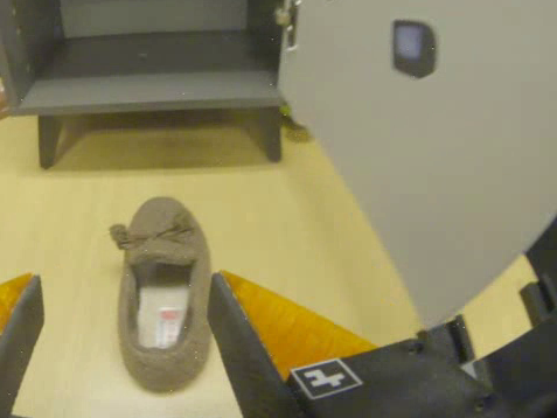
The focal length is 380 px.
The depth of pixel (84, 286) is 34.7 cm.
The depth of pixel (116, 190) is 47.4 cm.
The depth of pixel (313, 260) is 44.6 cm.
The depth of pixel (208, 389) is 29.6 cm.
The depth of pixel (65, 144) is 53.8 cm.
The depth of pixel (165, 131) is 62.2 cm.
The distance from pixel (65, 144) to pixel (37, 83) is 13.8 cm.
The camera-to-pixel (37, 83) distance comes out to 43.2 cm.
